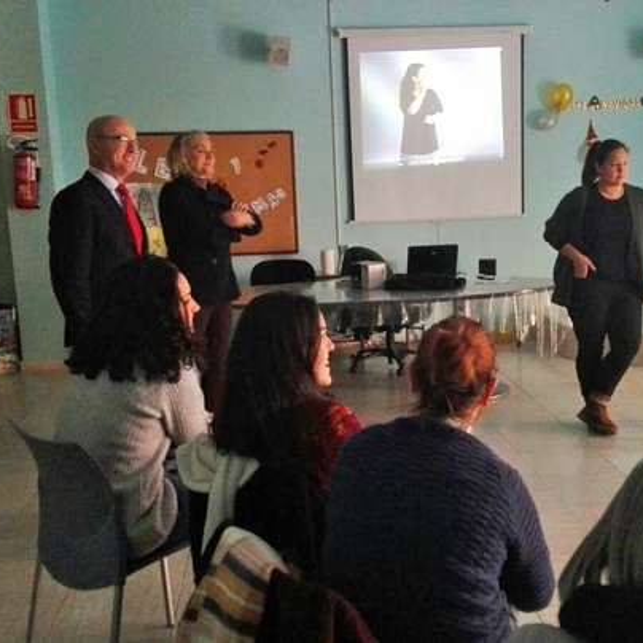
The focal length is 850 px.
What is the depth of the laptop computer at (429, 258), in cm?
468.4
